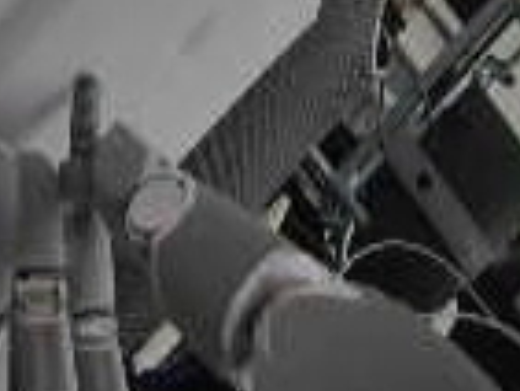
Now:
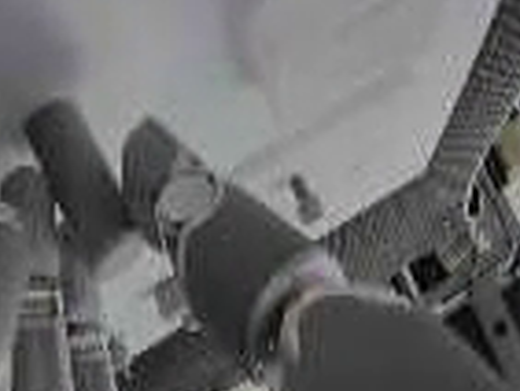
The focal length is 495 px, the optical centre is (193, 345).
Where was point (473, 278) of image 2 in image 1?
[385, 136]
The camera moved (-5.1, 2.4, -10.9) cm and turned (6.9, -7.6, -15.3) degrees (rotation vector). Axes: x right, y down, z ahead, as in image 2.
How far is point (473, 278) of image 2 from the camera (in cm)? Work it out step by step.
Same point in image 1: (385, 136)
Lens distortion: too large to triangulate
Estimated depth ≈ 109.0 cm
